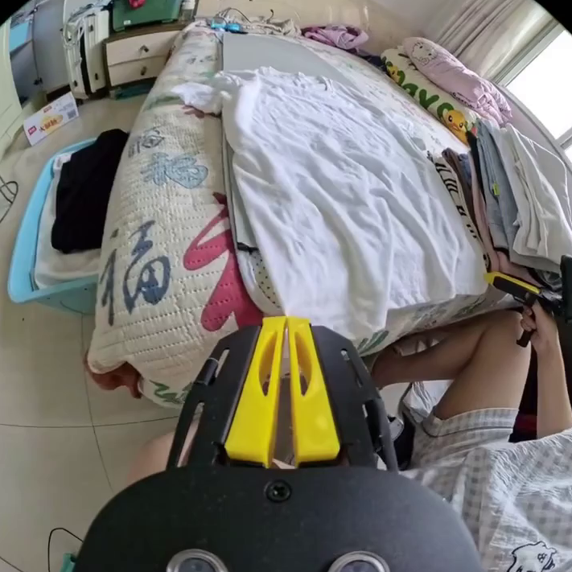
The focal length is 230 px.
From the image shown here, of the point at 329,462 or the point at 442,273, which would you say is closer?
the point at 329,462

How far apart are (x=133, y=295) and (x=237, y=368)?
6.38 inches

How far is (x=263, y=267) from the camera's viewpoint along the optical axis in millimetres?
213

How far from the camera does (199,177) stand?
0.846 feet

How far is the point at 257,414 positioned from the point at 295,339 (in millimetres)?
48

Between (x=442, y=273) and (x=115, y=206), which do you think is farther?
(x=442, y=273)

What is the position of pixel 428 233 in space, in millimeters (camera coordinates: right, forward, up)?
(236, 331, 93)

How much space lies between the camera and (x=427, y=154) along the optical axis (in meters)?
0.54

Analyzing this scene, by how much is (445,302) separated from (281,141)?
1.214ft

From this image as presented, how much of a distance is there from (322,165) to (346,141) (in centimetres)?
12.2

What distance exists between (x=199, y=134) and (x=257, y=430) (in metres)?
0.39

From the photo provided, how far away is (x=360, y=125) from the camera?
431 millimetres

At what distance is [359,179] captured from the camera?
0.33 m

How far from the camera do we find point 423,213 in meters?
0.35

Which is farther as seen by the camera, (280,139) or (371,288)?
(280,139)

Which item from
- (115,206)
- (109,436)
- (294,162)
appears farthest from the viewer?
(109,436)

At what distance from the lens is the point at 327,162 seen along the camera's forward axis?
0.32m

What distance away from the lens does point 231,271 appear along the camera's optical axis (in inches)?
8.20

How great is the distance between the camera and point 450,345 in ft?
1.78

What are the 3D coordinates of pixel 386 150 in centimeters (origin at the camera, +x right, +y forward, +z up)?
(21.2, 41.2, 29.6)

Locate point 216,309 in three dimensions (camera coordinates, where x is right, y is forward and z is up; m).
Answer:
(-0.063, 0.198, -0.020)

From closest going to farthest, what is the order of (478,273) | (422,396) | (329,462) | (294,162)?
(329,462), (294,162), (478,273), (422,396)

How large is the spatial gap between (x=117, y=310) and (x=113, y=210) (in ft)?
0.47
